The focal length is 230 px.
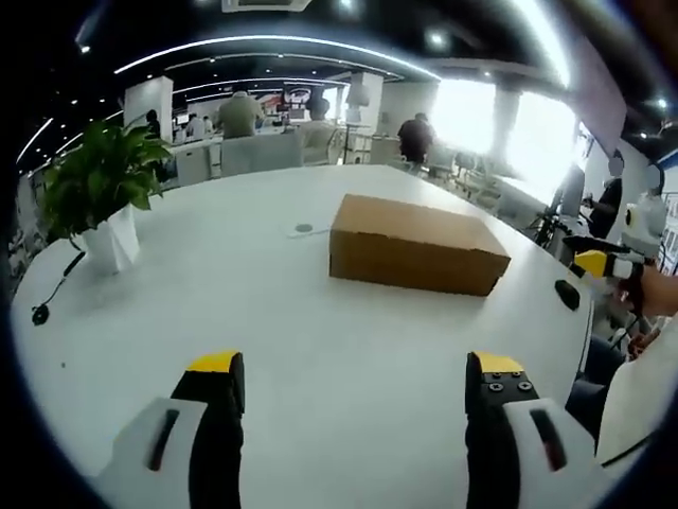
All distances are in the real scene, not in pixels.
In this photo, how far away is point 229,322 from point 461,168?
4.461 m

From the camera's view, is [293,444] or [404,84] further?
[404,84]

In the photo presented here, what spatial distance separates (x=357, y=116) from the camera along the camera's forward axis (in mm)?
3220

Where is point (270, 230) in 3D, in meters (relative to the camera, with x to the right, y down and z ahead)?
(-0.181, -0.065, 0.482)

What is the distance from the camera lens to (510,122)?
2.982 m

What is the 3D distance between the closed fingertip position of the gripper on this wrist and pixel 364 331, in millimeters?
176

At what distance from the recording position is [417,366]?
0.252 meters

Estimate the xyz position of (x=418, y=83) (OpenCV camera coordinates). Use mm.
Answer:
(1835, -4749, 4465)

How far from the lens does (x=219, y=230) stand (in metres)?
0.464

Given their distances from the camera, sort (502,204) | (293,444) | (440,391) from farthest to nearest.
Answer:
(502,204), (440,391), (293,444)

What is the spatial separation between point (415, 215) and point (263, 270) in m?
0.287

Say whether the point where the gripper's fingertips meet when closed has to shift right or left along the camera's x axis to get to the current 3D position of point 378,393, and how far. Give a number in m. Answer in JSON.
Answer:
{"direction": "right", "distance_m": 0.034}

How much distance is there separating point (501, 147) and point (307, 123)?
3.799 metres

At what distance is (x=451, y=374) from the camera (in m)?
0.241

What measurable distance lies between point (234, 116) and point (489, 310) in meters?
2.722

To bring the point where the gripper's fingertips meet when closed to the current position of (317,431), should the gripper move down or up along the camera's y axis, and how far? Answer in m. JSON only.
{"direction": "down", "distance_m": 0.124}

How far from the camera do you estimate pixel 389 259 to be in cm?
33.6

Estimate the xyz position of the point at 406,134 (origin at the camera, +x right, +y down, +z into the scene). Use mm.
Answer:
(861, -1950, 3036)

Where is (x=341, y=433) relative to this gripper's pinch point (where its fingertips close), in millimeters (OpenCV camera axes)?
(-7, 126, 54)

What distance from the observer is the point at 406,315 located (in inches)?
12.68

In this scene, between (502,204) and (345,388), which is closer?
(345,388)

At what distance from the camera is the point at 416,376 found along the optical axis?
0.239m

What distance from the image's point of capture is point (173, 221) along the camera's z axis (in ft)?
1.598

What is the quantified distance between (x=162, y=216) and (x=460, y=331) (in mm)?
812

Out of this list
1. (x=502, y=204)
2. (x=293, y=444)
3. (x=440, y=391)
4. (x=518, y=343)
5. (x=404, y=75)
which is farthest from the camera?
(x=404, y=75)

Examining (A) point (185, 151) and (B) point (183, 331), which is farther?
(A) point (185, 151)

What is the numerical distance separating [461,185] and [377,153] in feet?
5.603
